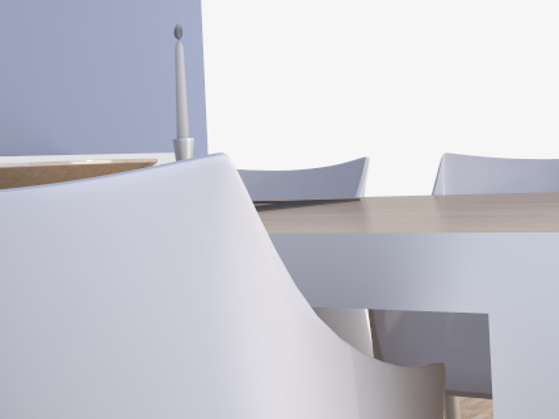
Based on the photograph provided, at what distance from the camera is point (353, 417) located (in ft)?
3.20

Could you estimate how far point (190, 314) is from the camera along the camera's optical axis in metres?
0.85

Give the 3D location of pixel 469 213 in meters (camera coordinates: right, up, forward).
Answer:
(0.21, 0.00, 1.35)

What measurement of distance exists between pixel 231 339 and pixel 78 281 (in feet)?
0.40

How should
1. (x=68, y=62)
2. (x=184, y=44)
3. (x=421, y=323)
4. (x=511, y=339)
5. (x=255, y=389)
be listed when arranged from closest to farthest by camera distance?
(x=255, y=389) → (x=511, y=339) → (x=421, y=323) → (x=68, y=62) → (x=184, y=44)

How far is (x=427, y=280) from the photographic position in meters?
1.02

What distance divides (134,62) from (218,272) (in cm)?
358

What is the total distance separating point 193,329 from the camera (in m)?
0.86

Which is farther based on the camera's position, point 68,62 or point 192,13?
point 192,13

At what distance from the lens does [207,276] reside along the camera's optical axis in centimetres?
85

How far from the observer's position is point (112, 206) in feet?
2.76

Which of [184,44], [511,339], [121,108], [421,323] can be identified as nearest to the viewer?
[511,339]

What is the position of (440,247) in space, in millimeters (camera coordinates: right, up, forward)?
(135, -32, 1013)

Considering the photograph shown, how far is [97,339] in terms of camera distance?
87cm

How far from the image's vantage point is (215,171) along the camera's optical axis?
83 cm

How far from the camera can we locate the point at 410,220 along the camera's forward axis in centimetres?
125

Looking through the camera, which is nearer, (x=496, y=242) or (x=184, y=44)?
(x=496, y=242)

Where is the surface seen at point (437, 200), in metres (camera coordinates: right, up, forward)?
(0.24, 0.02, 1.82)

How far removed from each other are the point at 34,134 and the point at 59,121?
142mm

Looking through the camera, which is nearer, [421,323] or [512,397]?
[512,397]

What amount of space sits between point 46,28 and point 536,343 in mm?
3183

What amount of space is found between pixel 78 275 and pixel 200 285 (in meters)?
0.09

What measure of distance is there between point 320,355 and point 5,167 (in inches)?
34.8
